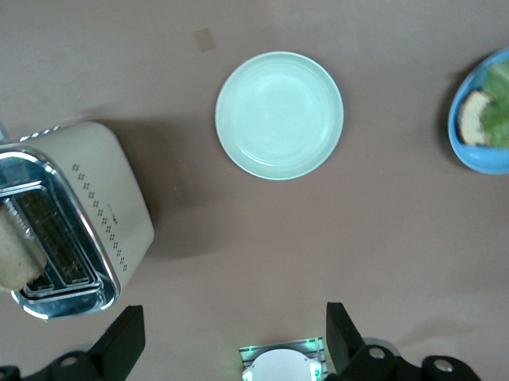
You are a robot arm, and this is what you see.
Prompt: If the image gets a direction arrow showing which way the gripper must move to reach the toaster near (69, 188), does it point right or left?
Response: left

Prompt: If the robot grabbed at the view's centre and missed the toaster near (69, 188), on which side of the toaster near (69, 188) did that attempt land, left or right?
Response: right

